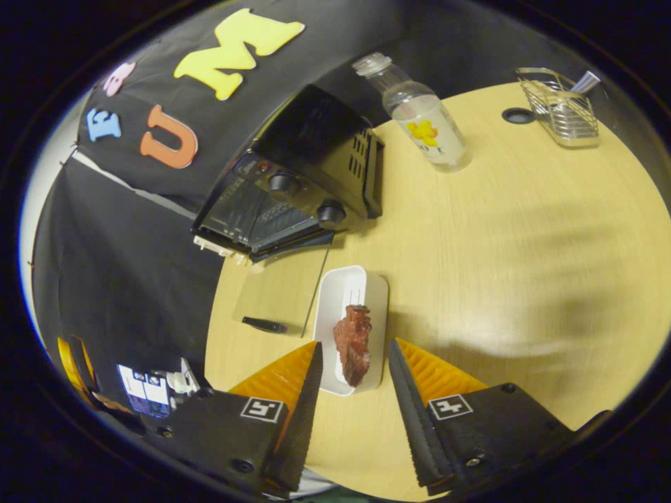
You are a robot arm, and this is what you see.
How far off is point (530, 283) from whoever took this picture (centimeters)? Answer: 13.7 centimeters
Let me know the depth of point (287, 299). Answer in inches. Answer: 15.3 inches
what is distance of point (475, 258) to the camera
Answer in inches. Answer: 7.4 inches
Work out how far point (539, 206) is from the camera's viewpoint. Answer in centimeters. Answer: 15.1 centimeters
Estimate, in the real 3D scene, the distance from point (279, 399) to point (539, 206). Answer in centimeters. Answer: 26.9 centimeters
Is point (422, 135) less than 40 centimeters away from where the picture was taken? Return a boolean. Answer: true
